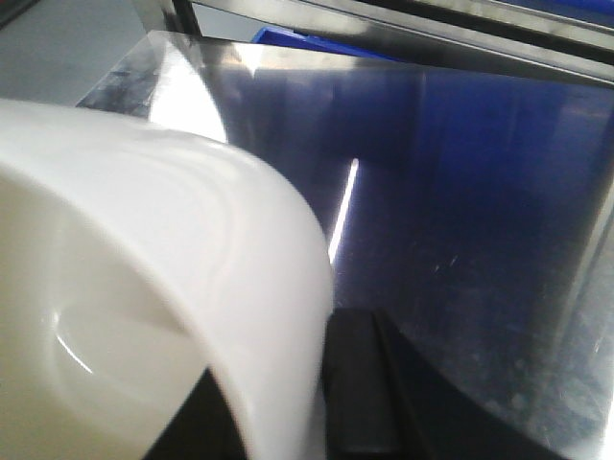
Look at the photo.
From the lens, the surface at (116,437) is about 16 cm away.
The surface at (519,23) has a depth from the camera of 52 cm.
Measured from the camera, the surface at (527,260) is 35 cm away.
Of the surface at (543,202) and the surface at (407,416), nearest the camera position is the surface at (407,416).
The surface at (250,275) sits 9 cm from the camera.
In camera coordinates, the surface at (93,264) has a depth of 16 cm.
